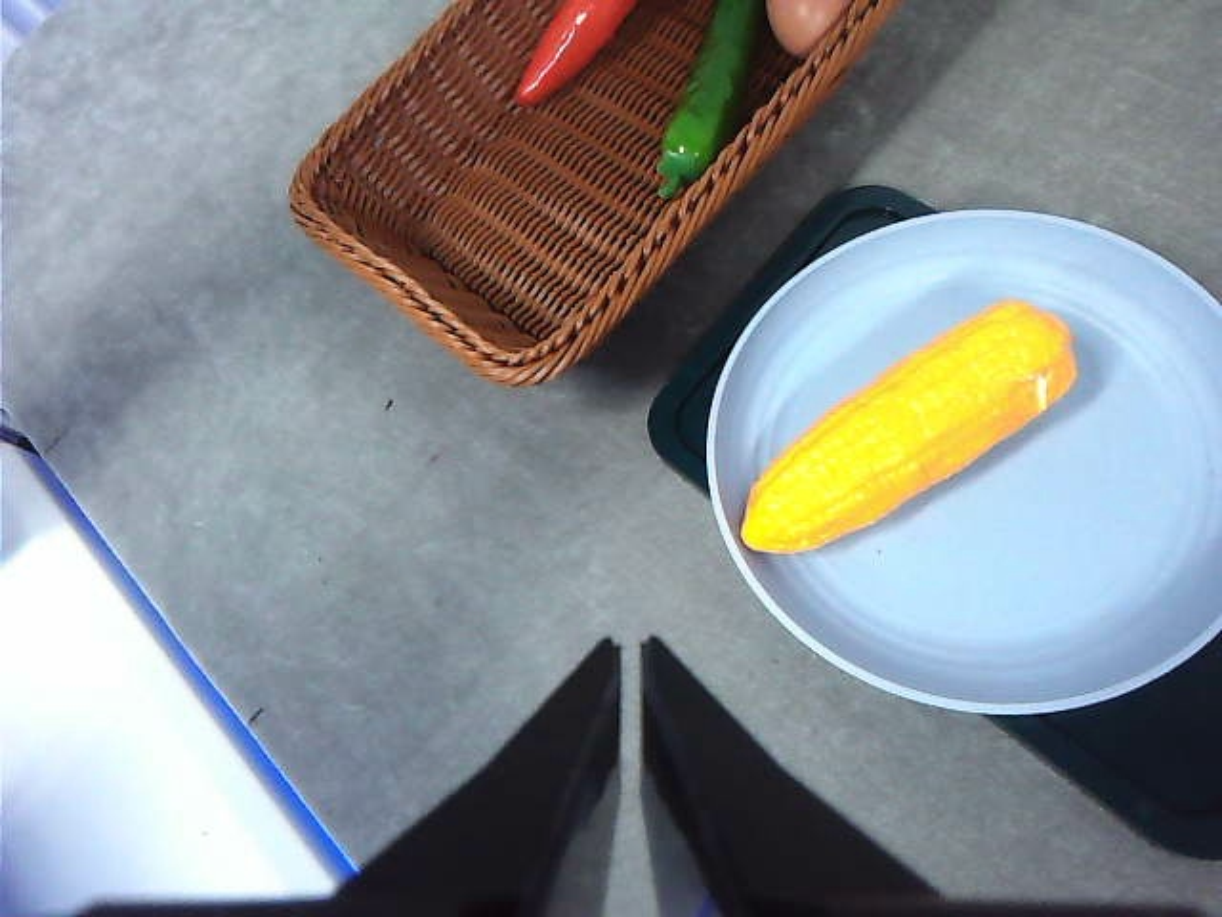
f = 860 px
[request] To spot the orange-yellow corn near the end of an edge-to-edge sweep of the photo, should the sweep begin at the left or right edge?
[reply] Left.
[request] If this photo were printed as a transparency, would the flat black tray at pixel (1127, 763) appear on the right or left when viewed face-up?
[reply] Right.
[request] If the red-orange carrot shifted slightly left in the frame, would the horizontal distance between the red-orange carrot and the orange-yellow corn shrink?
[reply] No.
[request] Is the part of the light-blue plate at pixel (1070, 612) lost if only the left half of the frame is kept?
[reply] Yes.
